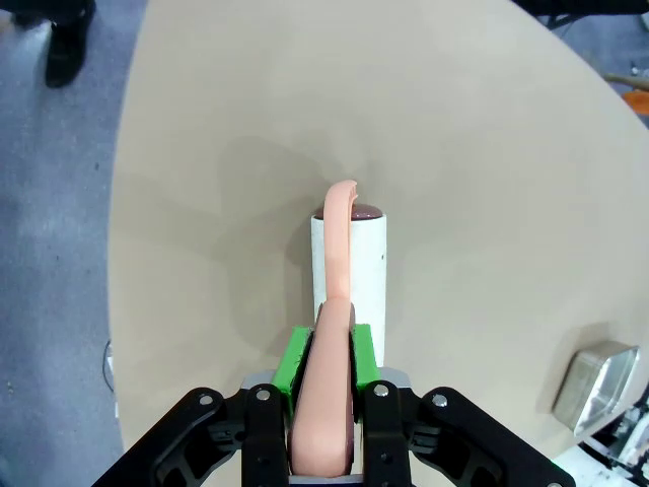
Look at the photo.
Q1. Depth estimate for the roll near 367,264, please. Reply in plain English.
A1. The depth of the roll near 367,264 is 19.5cm.

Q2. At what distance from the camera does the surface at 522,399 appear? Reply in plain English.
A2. Judging by eye, the surface at 522,399 is 38.2cm from the camera.

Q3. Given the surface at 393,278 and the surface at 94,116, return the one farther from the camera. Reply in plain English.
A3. Comparing the surface at 94,116 and the surface at 393,278, the more distant object is the surface at 94,116.

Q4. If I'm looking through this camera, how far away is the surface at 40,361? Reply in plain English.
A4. The surface at 40,361 lies at roughly 91.6cm from the camera.

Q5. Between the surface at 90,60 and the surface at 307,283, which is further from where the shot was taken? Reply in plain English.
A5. Of the surface at 307,283 and the surface at 90,60, the one with the larger depth is the surface at 90,60.

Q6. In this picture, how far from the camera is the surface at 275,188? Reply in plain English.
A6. Along the camera's viewing axis, the surface at 275,188 is 22.3cm out.

